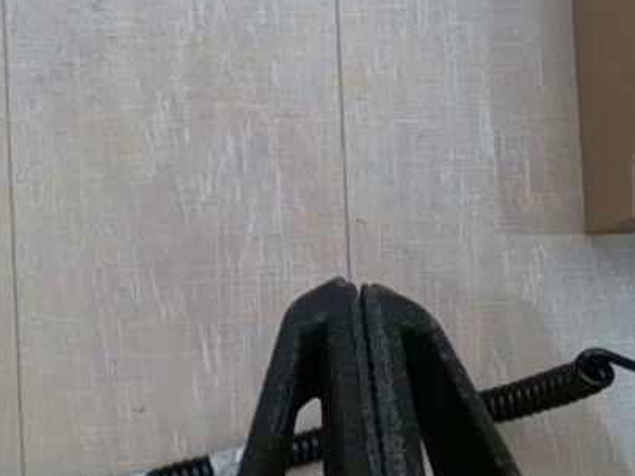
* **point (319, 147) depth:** 66.1 cm
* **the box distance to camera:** 61.2 cm
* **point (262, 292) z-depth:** 64.6 cm
